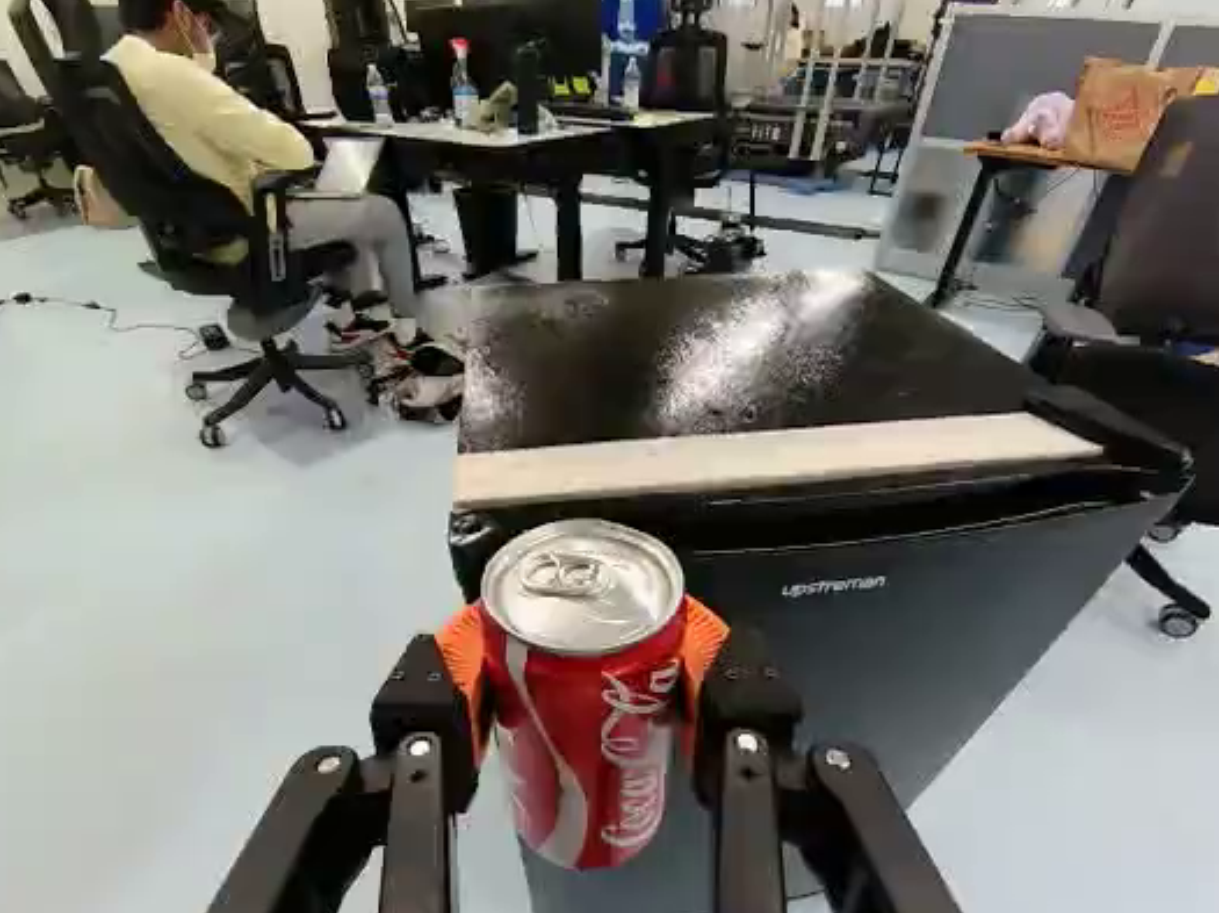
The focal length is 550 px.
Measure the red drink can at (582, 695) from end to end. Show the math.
Real span ≈ 11.4 cm
Edge pixels: (582, 521), (582, 867)
Span in the image = 867 - 521 = 346 px
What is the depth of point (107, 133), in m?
1.26
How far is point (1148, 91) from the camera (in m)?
1.92
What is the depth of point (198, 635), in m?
1.24
